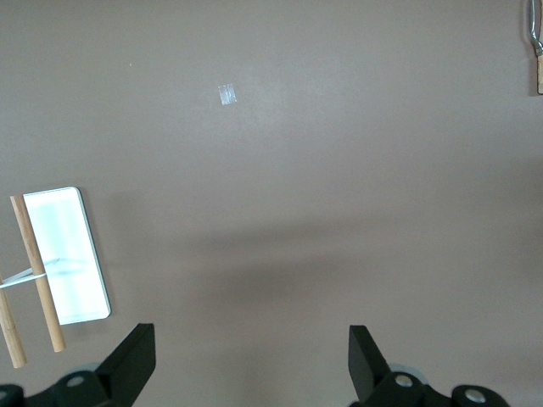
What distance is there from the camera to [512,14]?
0.520 metres

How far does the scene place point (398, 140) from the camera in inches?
21.65

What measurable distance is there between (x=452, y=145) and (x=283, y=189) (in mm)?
295

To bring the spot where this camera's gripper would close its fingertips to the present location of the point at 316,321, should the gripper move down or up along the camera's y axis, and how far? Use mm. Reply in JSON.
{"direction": "down", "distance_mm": 148}

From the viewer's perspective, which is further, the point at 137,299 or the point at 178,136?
the point at 137,299

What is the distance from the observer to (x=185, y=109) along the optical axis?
1.774 ft

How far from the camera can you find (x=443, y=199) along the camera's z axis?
0.566m

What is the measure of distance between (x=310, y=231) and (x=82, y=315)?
43.8 centimetres

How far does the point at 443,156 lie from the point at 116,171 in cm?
55.5

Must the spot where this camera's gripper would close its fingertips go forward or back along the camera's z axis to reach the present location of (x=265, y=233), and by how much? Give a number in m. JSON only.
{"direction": "forward", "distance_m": 0.410}

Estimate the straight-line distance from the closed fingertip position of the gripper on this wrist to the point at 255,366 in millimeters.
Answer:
510

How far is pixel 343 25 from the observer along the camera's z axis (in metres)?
0.521

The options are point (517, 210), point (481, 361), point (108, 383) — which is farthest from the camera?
point (481, 361)

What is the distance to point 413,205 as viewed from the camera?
56.8 cm

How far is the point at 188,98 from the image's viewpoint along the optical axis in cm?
53.8

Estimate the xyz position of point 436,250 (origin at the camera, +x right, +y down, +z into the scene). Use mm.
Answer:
(288, 77, 581)

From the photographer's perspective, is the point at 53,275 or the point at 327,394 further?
the point at 327,394

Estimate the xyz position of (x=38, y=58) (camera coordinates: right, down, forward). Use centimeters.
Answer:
(-38.1, -24.0, 52.7)

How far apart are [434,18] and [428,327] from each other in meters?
0.533

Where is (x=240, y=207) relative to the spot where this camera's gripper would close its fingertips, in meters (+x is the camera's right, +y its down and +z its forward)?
(-0.047, -0.062, 0.403)

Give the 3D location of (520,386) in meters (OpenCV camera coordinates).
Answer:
(0.470, 0.342, 0.624)

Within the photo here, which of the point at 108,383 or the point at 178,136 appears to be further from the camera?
the point at 178,136

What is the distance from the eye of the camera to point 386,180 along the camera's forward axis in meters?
0.561

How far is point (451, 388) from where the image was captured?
62.4 centimetres

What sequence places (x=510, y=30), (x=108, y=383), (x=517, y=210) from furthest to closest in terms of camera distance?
(x=517, y=210) > (x=510, y=30) > (x=108, y=383)

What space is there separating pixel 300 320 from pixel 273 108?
378 millimetres

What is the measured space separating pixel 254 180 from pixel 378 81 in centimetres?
26.0
